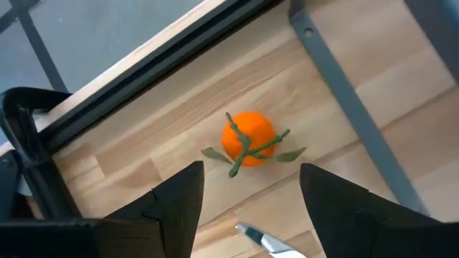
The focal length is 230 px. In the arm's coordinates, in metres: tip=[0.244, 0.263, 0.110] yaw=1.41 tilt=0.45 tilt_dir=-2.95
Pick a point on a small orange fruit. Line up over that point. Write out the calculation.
Small orange fruit: at (247, 137)
Spot straight below the gripper: (260, 162)
Offset right in the image ~ -0.009 m
Offset up in the image ~ 0.019 m
Image right, in the arm's axes = (cos(yaw), sin(yaw)) = (cos(1.41), sin(1.41)) = (0.160, 0.987)
Image up, in the arm's axes = (-sin(yaw), cos(yaw)) = (-0.987, 0.160)
Move = offset right * image right + offset up * image up = -0.009 * (0.160, 0.987) + 0.019 * (-0.987, 0.160) = (-0.020, -0.006) m
Target = tip + move = (0.244, 0.263) + (-0.020, -0.006) = (0.224, 0.257) m
Length of the move = sqrt((-0.020)**2 + (-0.006)**2) = 0.021 m
Lined up to begin with (within 0.02 m)? 0.021 >= 0.02, so no
